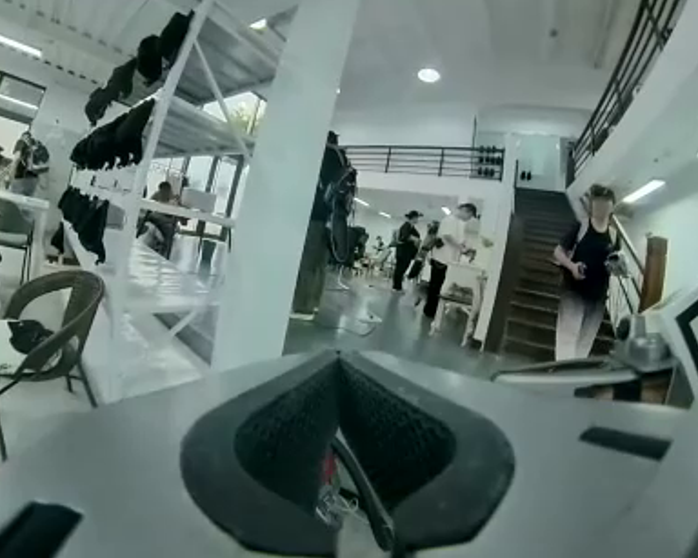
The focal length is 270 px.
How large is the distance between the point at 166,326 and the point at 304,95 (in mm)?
1730

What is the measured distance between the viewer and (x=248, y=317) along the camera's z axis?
1.10 meters

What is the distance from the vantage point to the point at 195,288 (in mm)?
1373

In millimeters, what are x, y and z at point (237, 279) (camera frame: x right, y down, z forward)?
(-469, 11, 1110)

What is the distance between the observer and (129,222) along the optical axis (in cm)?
75.9

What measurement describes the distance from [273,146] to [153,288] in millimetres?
894

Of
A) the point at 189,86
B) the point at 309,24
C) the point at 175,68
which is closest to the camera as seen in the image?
the point at 175,68

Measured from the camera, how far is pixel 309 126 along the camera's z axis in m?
1.07

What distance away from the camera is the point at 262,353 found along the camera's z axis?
1219mm

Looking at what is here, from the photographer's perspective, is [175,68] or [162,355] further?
[162,355]

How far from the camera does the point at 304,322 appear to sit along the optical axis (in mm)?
2317

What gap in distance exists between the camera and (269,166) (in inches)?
40.53

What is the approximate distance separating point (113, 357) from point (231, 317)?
502mm

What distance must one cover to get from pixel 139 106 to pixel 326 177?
1.65 meters

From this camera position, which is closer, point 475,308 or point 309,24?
point 309,24

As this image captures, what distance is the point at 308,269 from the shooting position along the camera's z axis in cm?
233.9

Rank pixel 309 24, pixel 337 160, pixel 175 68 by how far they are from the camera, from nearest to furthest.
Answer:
pixel 175 68 < pixel 309 24 < pixel 337 160

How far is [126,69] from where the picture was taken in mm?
933

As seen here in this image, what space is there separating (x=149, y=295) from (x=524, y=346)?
292.9 cm

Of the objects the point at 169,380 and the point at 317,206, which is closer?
the point at 169,380

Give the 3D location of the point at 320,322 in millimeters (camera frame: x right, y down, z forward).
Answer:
(-242, 385, 2415)

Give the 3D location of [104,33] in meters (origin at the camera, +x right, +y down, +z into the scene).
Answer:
(-2.931, -2.752, 1.682)

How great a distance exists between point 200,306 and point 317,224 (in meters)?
1.34
